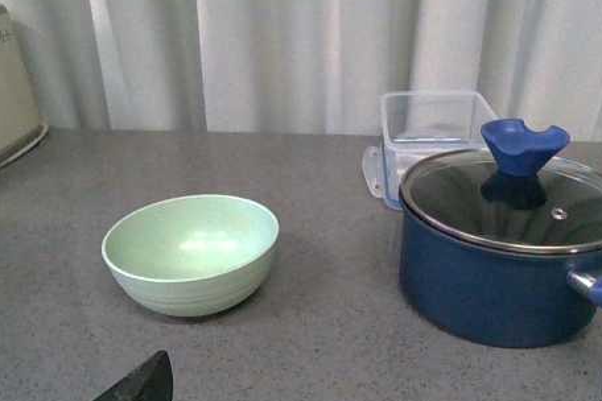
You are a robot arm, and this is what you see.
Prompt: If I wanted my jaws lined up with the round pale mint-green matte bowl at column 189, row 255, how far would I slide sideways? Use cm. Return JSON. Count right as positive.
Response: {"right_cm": -13.7}

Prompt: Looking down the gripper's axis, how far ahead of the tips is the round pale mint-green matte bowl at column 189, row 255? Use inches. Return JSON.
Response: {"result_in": 12.6}

